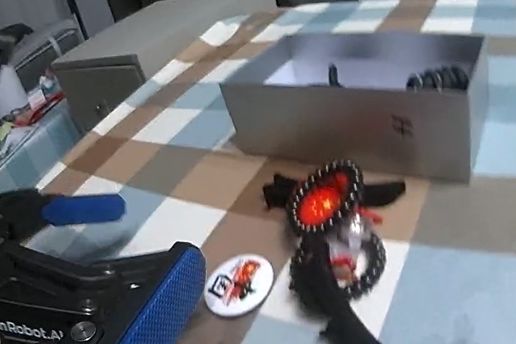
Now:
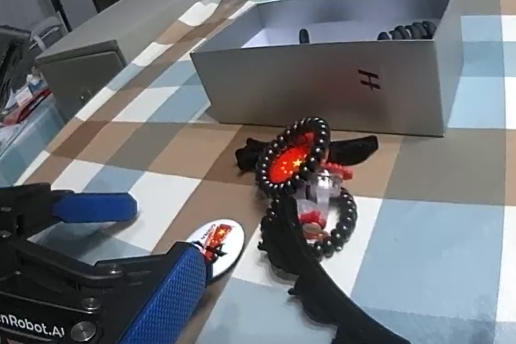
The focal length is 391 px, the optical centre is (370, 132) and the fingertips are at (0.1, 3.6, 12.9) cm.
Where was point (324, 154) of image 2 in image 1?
[357, 200]
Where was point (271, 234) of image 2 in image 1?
[301, 274]
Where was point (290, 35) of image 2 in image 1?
[319, 71]
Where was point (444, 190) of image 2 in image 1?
[469, 237]
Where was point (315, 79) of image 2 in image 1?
[346, 121]
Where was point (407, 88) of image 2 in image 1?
[438, 136]
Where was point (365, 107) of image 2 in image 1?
[394, 150]
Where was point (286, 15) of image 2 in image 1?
[314, 49]
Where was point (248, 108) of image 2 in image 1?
[276, 143]
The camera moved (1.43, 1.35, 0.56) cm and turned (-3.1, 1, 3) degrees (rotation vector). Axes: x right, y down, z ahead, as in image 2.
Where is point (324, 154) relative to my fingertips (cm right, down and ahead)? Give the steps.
In image 1: (357, 200)
Lens distortion: small
With the camera's turn undone = (357, 200) rotated by (3.1, -1, -3) degrees = (353, 179)
Shift in x = 353 - 324 = 29 px
Pixels from centre = 353 - 370 = -17 px
Depth = (focal length * move right - pixels from centre * move ahead) / shift = (391 * 1.43 - (-17) * 0.56) / 29 = (559.13 - (-9.52)) / 29 = 568.65 / 29 = 19.6 cm
Right of the camera = (x - centre x) * depth / focal length = (324 - 370) * 19.6 / 391 = -2.3 cm
Down from the camera = (y - centre y) * depth / focal length = (154 - 132) * 19.6 / 391 = 1.1 cm
Offset = (right, down, depth) - fingertips = (-2.3, 1.1, 19.6) - (0.1, 3.6, 12.9) = (-2.4, -2.5, 6.7) cm
Would closing now pinch that exact spot? no
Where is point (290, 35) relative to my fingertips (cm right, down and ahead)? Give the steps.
In image 1: (319, 71)
Lens distortion: too large to triangulate
Estimated depth: about 34.0 cm
Right of the camera: about -7.2 cm
Down from the camera: about -8.8 cm
Offset = (right, down, depth) - fingertips = (-7.2, -8.8, 34.0) - (0.1, 3.6, 12.9) = (-7.3, -12.4, 21.1) cm
Would closing now pinch that exact spot? no
